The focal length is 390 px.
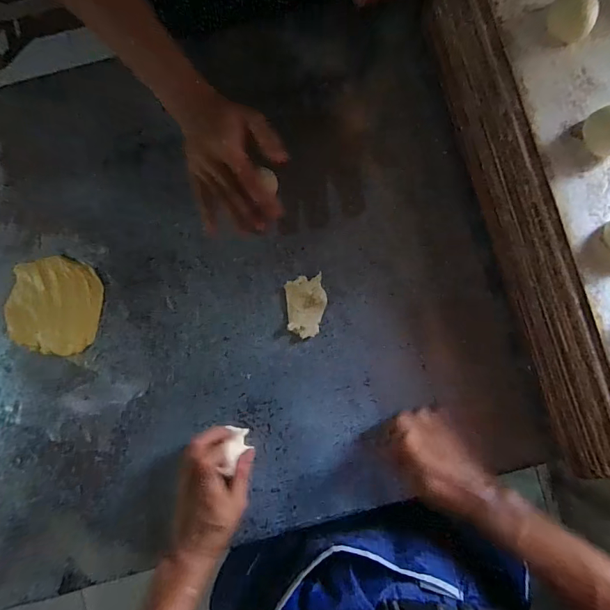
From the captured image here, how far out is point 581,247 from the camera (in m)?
0.365

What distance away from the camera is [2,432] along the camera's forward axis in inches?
18.57

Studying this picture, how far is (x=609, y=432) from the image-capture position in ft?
1.221

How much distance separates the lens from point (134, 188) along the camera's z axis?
49.8 cm

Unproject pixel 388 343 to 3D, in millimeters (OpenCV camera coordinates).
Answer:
(102, 47, 481)

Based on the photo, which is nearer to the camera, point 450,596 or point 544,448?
point 450,596

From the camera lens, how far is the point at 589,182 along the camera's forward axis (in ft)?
1.213

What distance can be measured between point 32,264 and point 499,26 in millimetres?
578

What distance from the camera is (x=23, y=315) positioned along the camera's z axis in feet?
1.560

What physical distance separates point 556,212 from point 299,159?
0.962ft

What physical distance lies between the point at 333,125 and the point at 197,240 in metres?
0.226

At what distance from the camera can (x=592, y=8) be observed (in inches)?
14.26

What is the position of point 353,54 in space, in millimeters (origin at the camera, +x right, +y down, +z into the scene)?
(59, -306, 482)

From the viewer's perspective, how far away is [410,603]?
0.381 m

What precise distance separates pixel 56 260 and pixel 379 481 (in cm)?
47.3

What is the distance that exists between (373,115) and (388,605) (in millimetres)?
543

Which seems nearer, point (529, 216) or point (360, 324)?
point (529, 216)

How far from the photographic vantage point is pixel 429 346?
48.2 cm

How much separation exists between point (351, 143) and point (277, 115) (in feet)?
0.332

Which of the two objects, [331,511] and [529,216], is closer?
[529,216]

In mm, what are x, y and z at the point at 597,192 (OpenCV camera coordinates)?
(273, -105, 369)
